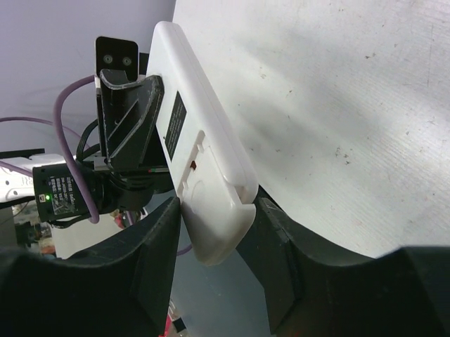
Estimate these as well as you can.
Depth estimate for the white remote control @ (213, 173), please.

12.1 centimetres.

